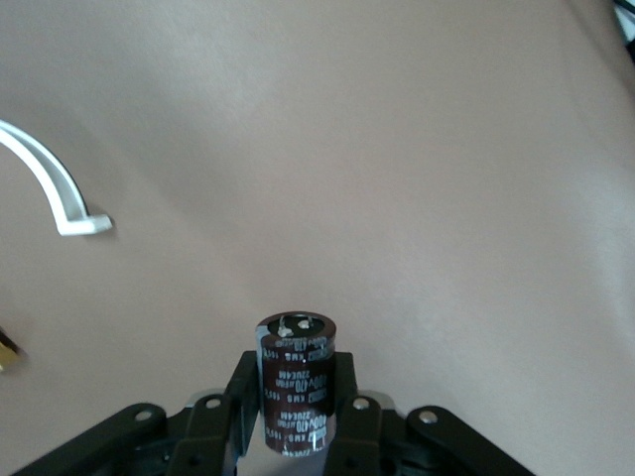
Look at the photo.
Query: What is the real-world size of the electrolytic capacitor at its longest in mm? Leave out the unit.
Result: 51
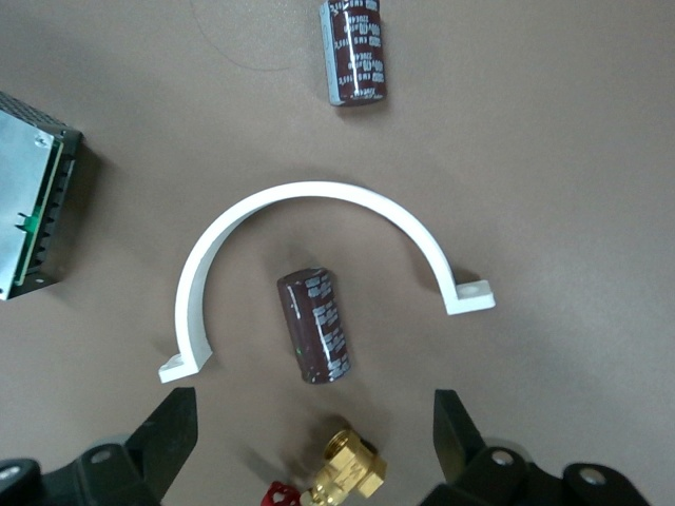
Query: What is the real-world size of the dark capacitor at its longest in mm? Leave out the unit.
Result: 64
